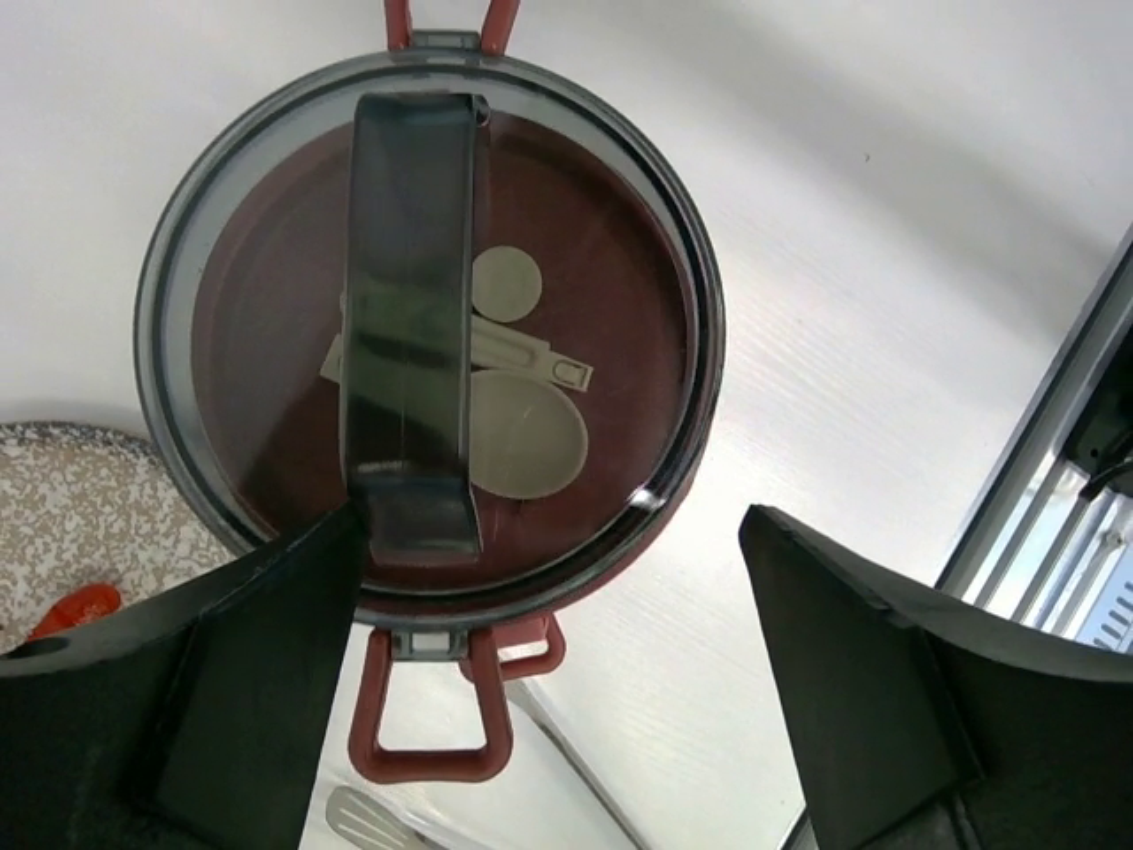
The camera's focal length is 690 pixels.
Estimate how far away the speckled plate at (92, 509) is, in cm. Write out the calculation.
Physical size ≈ 9.5 cm
Edges: (46, 421), (107, 582)
Apparent size = √((107 − 46)² + (582 − 421)²) = 172 px
Distance = focal length × physical size / apparent size = 690 × 9.5 / 172 = 38.1 cm
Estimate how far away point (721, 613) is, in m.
0.443
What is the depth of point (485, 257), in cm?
19.2
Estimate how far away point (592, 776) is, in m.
0.433
